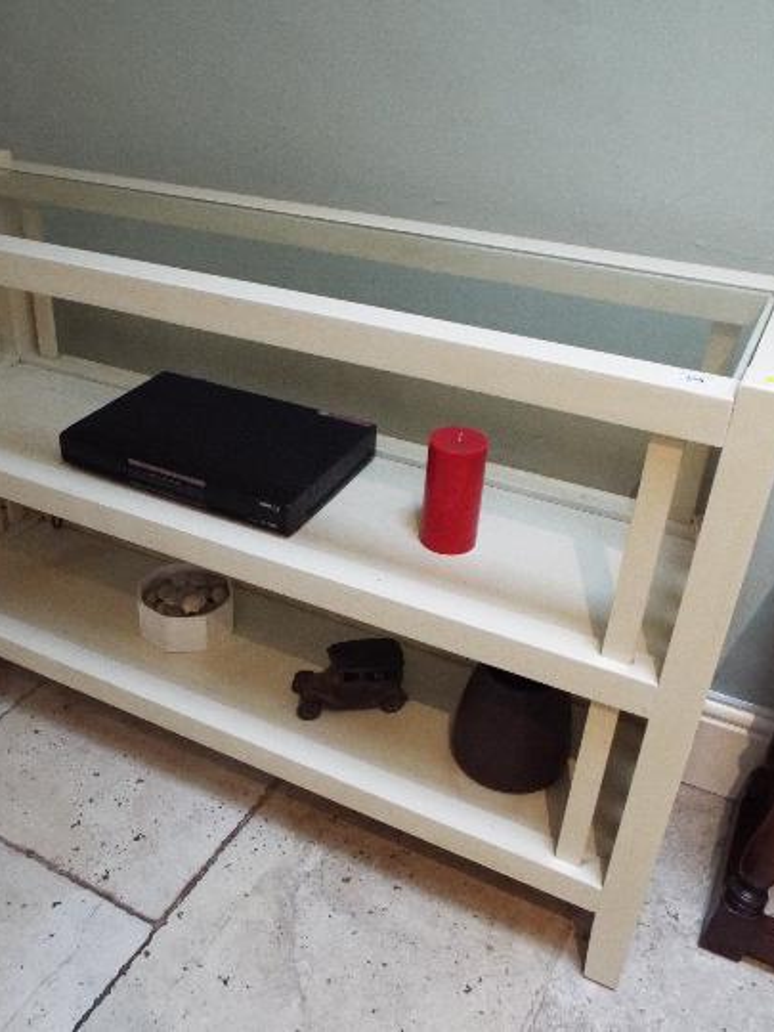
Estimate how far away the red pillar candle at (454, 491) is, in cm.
99.0
